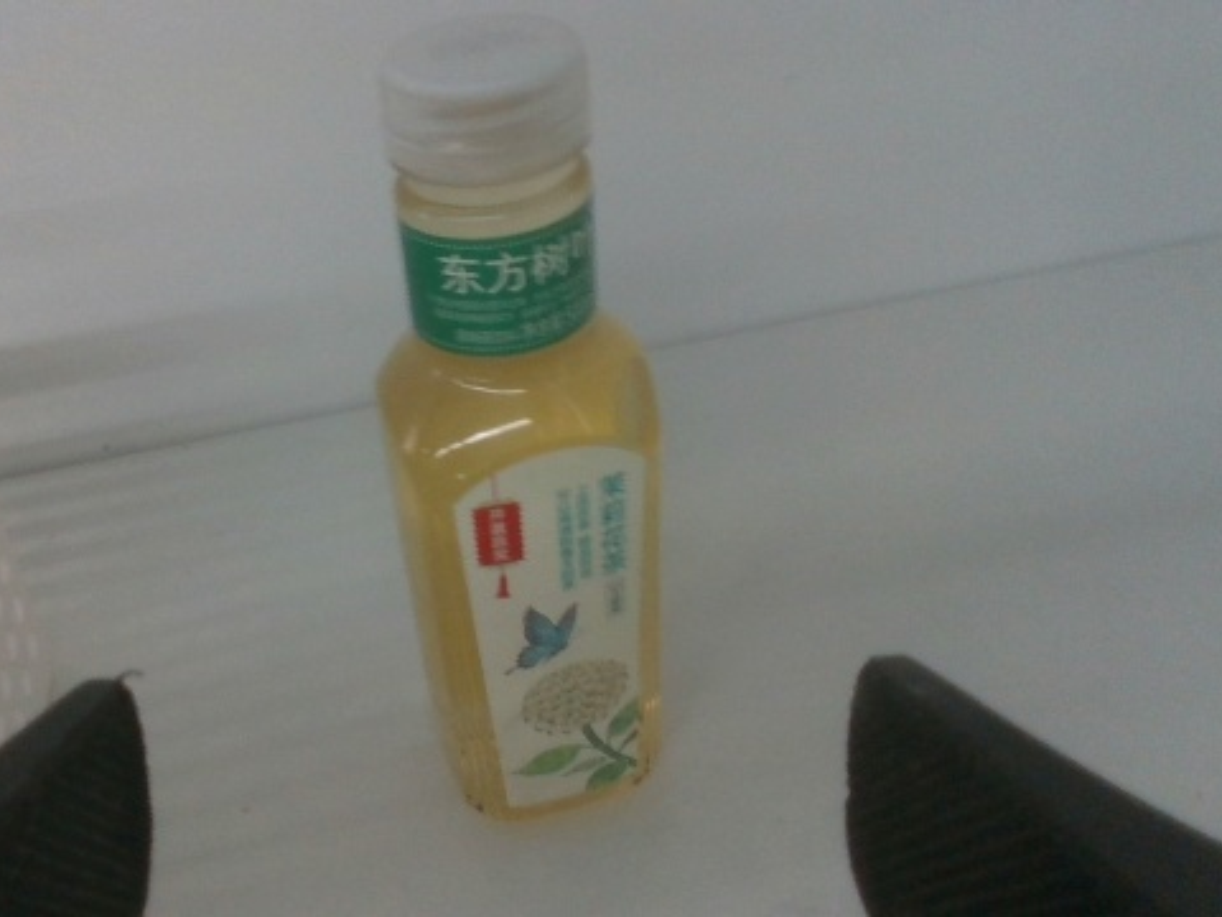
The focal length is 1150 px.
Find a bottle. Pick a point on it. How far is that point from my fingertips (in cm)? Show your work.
Where the fingertips would meet: at (507, 741), depth ≈ 11.9 cm
Bottle: at (518, 398), depth ≈ 23.9 cm
Forward = object depth − fingertip depth = 23.9 − 11.9 = 12.0 cm
Right of the fingertips ≈ 0.6 cm
Down from the fingertips ≈ -4.2 cm
Total distance = √(forward² + right² + down²) = √(12.0² + 0.6² + (-4.2)²) = 12.7 cm
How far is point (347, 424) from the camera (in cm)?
48.8
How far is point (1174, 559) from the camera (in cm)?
37.2
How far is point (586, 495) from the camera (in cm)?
24.9
